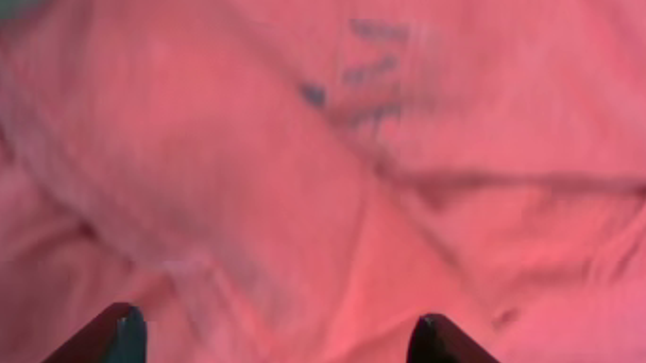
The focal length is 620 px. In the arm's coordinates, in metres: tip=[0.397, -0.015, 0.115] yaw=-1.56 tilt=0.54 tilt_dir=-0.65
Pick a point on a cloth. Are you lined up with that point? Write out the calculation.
Cloth: at (441, 59)
Where the gripper would land: (163, 210)
Error right in the picture: about 0.114 m
Error up in the picture: about 0.052 m
Picture right, in the arm's axes = (cos(yaw), sin(yaw)) = (cos(-1.56), sin(-1.56)) = (0.011, -1.000)
Picture up, in the arm's axes = (-sin(yaw), cos(yaw)) = (1.000, 0.011)
Move = error right * picture right + error up * picture up = 0.114 * (0.011, -1.000) + 0.052 * (1.000, 0.011) = (0.053, -0.113) m
Goal = tip + move = (0.397, -0.015) + (0.053, -0.113) = (0.450, -0.128) m
Distance to move = sqrt(0.053^2 + (-0.113)^2) = 0.125 m
Lined up (within 0.02 m)? 0.125 >= 0.02, so no
